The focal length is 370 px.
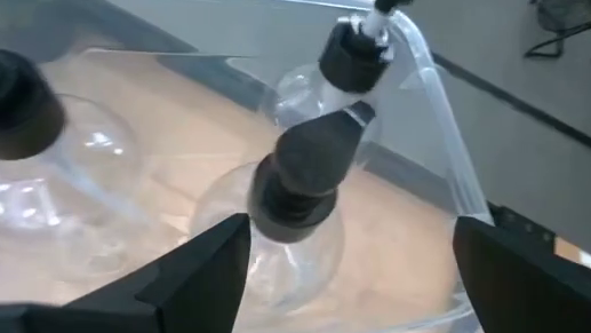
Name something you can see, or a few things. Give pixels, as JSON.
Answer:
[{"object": "bin", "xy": [446, 119]}]

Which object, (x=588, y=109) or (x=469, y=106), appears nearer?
(x=469, y=106)

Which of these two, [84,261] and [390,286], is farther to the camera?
[390,286]

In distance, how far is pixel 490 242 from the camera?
0.085 meters

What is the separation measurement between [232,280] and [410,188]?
290 mm

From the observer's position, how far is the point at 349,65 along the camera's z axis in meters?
0.163

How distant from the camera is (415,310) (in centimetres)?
30.0

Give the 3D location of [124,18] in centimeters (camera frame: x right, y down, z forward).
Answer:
(-15.2, -13.1, 34.1)

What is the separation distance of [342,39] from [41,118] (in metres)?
0.116

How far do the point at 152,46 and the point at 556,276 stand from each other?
0.351 metres

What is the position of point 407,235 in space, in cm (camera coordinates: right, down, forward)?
(10.1, 6.2, 32.7)

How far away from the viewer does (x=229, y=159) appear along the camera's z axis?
1.037ft

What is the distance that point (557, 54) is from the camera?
2.034m

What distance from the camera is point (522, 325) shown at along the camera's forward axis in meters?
0.073

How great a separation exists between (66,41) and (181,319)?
335 millimetres

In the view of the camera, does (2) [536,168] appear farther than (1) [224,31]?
Yes

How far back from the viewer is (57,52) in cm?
31.7

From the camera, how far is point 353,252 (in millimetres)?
308
